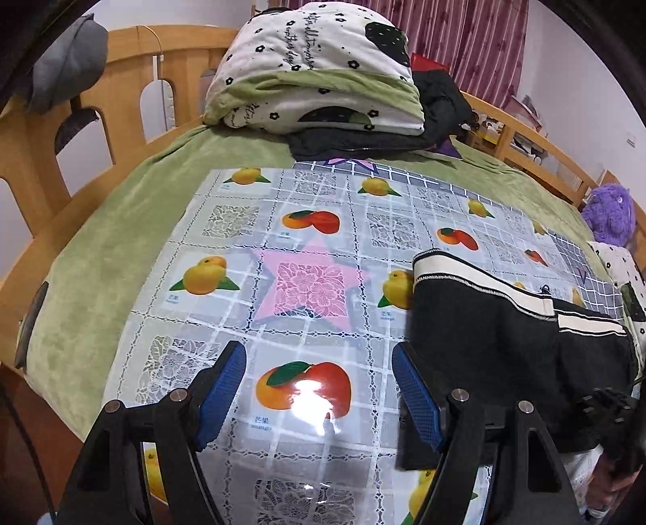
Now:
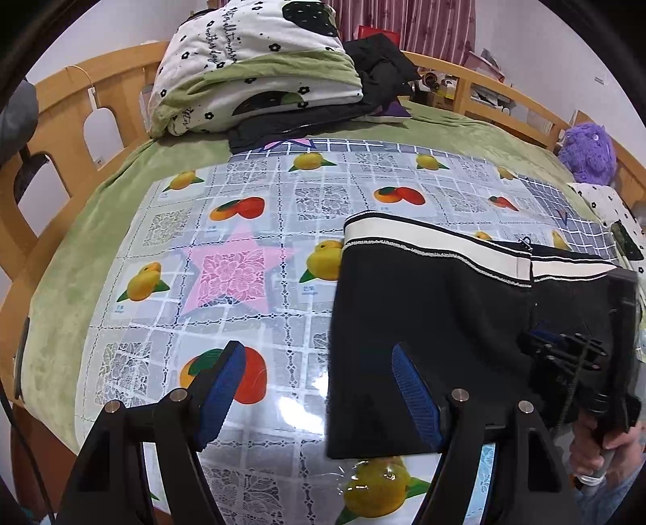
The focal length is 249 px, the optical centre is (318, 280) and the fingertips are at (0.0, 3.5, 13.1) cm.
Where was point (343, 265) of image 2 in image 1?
[416, 296]
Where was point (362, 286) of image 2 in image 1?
[433, 317]
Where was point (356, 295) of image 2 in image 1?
[429, 326]
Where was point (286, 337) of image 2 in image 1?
[368, 357]
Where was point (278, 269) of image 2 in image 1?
[357, 290]
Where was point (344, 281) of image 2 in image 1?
[417, 311]
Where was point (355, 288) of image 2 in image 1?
[428, 319]
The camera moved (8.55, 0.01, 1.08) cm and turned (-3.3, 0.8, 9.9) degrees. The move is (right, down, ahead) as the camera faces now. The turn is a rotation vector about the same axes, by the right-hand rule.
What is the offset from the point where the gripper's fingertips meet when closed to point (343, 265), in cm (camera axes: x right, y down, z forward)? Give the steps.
In image 1: (416, 296)
Lens distortion: too large to triangulate
Estimated depth ≈ 23.2 cm
Right of the camera = (x − centre x) × depth / focal length = (343 − 318) × 23.2 / 249 = 2.3 cm
Down from the camera = (y − centre y) × depth / focal length = (265 − 280) × 23.2 / 249 = -1.4 cm
Offset = (right, down, depth) − fingertips = (2.3, -1.4, 23.2) − (0.0, 3.5, 13.1) = (2.3, -4.9, 10.1) cm
Would the fingertips close on that exact spot? no
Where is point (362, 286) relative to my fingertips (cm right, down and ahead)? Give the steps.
In image 1: (433, 317)
Lens distortion: too large to triangulate
Estimated depth ≈ 21.3 cm
Right of the camera = (x − centre x) × depth / focal length = (362 − 318) × 21.3 / 249 = 3.8 cm
Down from the camera = (y − centre y) × depth / focal length = (286 − 280) × 21.3 / 249 = 0.5 cm
Offset = (right, down, depth) − fingertips = (3.8, 0.5, 21.3) − (0.0, 3.5, 13.1) = (3.8, -3.0, 8.2) cm
Would the fingertips close on that exact spot? no
